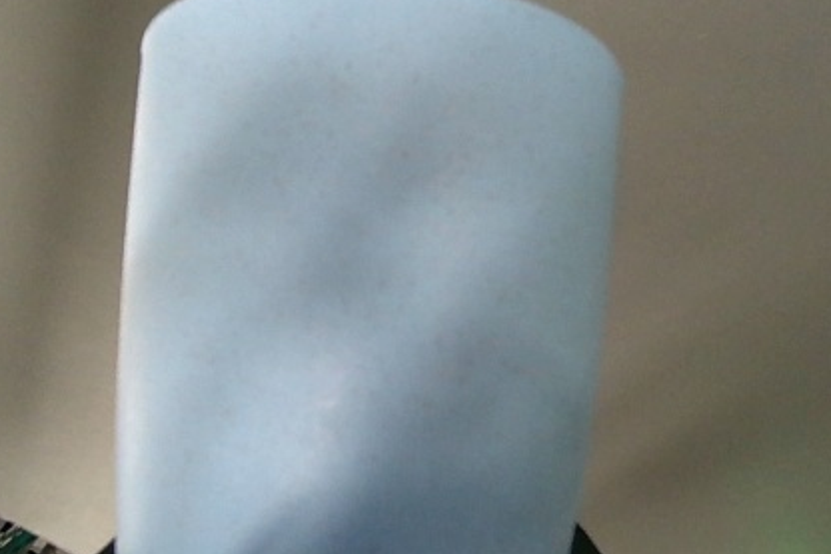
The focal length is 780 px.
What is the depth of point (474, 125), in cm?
8.6
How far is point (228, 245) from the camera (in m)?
0.09
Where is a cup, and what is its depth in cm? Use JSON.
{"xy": [372, 343], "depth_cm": 8.6}
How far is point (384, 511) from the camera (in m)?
0.09
